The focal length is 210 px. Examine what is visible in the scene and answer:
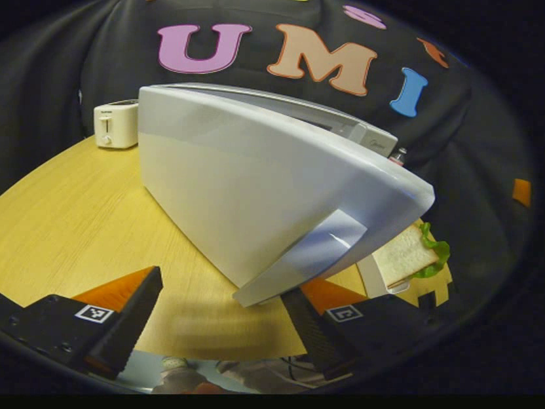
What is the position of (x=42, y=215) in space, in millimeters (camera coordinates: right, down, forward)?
(-374, 29, 187)

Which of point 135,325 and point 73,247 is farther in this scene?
point 73,247

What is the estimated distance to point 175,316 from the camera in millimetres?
183

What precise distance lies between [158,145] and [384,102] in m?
0.750

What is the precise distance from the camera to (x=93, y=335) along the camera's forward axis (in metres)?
0.040

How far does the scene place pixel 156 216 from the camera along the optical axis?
30.1 centimetres

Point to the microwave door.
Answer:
(258,200)

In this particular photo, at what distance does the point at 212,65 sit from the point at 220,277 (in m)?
0.653

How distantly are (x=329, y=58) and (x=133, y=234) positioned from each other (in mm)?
727

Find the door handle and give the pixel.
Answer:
(304, 263)

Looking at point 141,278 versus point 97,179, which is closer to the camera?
point 141,278

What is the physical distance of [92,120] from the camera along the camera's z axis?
1.640ft

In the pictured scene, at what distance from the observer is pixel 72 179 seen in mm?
283

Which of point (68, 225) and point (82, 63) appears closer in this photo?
point (68, 225)

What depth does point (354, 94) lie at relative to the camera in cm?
57.7

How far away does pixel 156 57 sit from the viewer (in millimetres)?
446

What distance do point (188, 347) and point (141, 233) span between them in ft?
0.647

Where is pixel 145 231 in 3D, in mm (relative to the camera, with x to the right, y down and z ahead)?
(-187, 49, 267)

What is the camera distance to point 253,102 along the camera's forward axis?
0.858 ft
